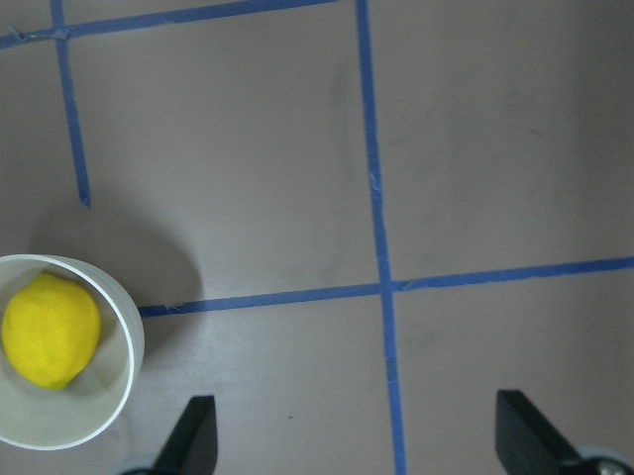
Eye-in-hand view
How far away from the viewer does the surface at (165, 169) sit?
38.3 cm
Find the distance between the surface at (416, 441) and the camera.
40.8 cm
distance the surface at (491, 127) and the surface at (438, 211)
7.8 cm
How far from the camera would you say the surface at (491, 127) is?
36.7 cm
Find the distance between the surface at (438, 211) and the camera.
37.8 cm
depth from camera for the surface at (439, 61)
36.2 cm
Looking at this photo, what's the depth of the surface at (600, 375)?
39.3 cm
